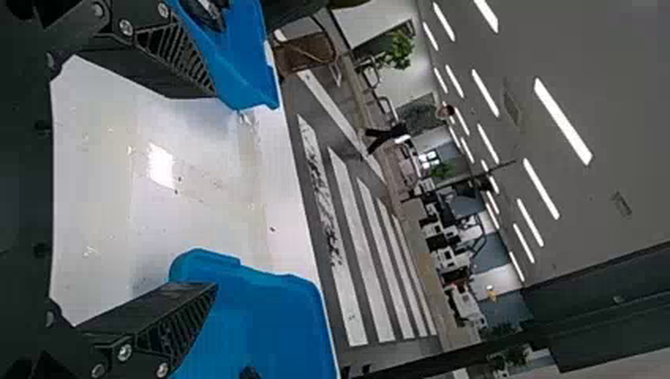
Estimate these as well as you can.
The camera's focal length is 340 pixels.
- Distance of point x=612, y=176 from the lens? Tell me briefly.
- 364 cm from the camera.
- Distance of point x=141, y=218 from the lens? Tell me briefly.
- 34 cm from the camera.
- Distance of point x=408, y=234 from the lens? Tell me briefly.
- 717 cm from the camera.
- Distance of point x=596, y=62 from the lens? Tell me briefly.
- 313 cm from the camera.
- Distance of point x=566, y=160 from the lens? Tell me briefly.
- 466 cm from the camera.
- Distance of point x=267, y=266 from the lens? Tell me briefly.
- 51 cm from the camera.
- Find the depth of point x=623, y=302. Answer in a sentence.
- I'd say 129 cm.
